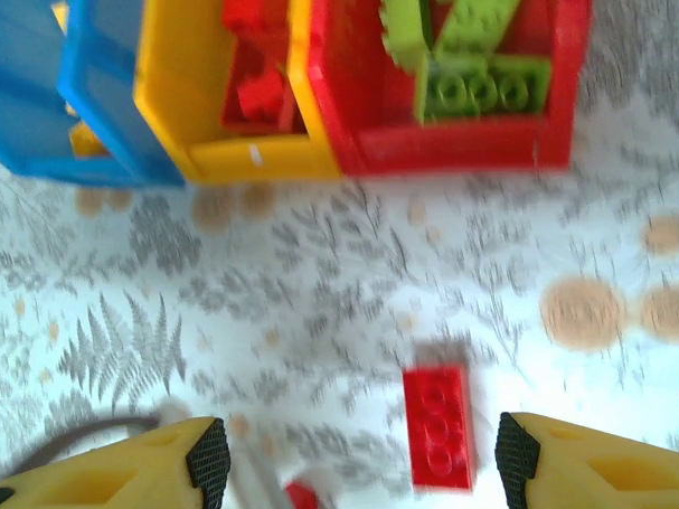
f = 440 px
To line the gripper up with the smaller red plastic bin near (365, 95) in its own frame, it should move 0.5 cm to the right and 5.6 cm up.
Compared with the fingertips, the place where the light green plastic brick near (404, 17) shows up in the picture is higher.
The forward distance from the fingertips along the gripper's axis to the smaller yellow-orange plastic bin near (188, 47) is 24.7 cm.
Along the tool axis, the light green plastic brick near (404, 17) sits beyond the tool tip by 20.8 cm.
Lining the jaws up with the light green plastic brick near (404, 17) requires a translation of 2.7 cm to the right and 9.6 cm up.
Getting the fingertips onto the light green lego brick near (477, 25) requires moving 6.6 cm to the right, 9.2 cm up and 20.0 cm forward.
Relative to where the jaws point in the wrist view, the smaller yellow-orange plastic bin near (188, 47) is 8.3 cm up.
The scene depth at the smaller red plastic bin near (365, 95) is 24.3 cm.
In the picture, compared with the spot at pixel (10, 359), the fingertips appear lower.
